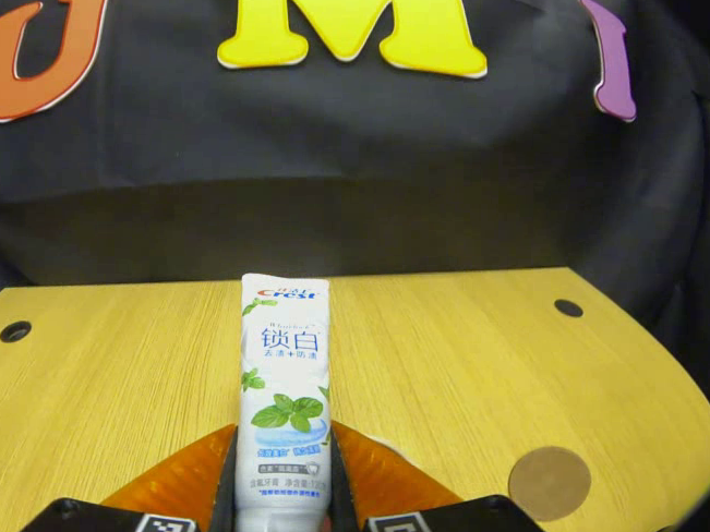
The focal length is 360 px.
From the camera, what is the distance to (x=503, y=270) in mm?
583

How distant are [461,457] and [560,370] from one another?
19.4cm

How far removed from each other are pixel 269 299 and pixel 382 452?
85mm

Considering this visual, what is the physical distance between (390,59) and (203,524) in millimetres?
488

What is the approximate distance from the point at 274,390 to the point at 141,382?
0.242 m

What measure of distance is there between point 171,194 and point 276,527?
0.419 meters

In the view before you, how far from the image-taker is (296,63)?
35.5cm

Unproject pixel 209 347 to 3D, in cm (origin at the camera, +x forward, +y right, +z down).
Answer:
(33.8, -15.3, 9.8)

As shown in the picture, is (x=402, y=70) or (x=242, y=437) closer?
(x=242, y=437)

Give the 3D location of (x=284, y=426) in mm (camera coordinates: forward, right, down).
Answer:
(110, -23, 65)

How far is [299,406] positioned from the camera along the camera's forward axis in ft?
0.387

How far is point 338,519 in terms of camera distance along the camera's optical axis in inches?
2.83

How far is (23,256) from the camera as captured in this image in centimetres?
36.1

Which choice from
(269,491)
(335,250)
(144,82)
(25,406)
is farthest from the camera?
(335,250)

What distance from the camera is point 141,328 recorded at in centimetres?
34.7

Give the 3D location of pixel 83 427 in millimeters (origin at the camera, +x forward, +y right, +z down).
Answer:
(203, -230, 160)

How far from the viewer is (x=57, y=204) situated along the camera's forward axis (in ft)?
1.122

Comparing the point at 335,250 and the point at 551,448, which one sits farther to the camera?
the point at 335,250

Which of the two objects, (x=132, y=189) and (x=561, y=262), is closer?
(x=132, y=189)

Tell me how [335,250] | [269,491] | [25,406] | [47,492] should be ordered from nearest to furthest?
[269,491], [47,492], [25,406], [335,250]

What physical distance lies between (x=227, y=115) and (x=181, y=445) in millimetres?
401

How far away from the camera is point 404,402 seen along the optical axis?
295 mm

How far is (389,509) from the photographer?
0.244 ft
